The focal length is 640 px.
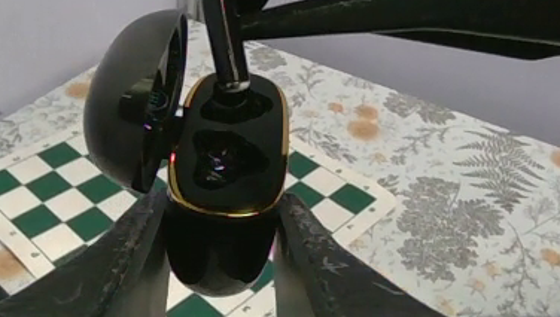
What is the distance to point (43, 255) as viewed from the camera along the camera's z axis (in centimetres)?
57.6

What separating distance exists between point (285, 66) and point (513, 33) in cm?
79.6

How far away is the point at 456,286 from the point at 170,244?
521mm

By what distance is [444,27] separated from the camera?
10.6 centimetres

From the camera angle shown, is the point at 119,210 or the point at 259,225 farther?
the point at 119,210

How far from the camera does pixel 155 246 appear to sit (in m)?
0.11

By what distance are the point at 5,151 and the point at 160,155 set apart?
638 millimetres

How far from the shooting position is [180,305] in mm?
548

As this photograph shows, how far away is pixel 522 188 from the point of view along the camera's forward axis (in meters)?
0.73

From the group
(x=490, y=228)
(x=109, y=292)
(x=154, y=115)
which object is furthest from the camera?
(x=490, y=228)

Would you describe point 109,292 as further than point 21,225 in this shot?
No

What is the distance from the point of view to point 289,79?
0.86m

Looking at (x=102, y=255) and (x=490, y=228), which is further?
(x=490, y=228)

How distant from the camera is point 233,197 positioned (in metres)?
0.12

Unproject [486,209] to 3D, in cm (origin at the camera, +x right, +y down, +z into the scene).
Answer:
(21.4, 5.2, 69.3)

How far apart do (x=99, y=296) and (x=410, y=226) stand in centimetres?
59.7

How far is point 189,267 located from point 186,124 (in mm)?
29

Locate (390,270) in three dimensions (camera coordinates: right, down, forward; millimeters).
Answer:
(101, 103, 610)

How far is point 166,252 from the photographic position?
0.13 metres

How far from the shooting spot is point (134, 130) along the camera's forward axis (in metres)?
0.11

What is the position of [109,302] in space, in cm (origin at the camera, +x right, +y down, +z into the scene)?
(-2.2, 1.9, 8.2)

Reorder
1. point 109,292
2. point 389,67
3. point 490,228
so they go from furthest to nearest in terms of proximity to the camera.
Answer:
point 389,67 > point 490,228 > point 109,292
